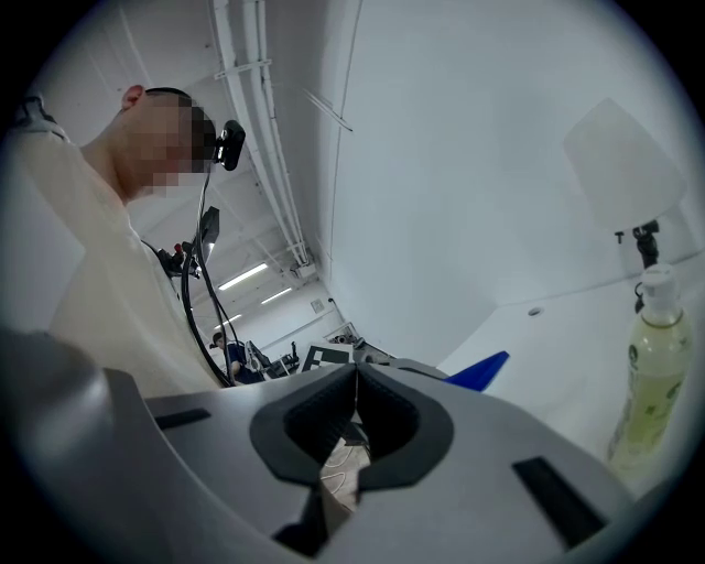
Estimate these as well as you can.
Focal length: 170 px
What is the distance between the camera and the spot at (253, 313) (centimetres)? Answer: Somewhere near 518.9 cm.
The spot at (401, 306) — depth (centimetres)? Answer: I'd estimate 143.1 cm.
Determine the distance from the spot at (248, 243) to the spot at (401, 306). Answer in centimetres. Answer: My estimate is 369.6 cm.
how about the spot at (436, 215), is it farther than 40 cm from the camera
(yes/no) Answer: Yes.
